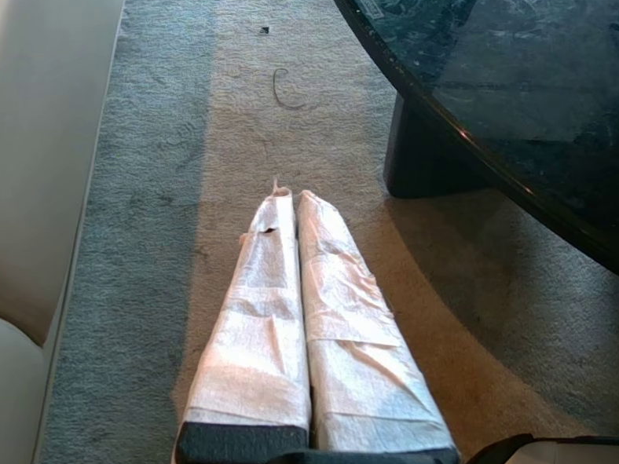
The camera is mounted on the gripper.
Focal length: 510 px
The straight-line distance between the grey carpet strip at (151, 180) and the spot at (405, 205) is 40.3 cm.
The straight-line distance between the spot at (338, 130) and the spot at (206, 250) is 30.8 cm.
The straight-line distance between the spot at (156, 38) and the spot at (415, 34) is 69.4 cm.
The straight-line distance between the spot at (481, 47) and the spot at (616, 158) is 11.3 cm.
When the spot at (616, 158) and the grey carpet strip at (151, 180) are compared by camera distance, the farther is the grey carpet strip at (151, 180).
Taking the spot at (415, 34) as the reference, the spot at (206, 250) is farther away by 37.4 cm.
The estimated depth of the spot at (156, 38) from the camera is 92.2 cm.
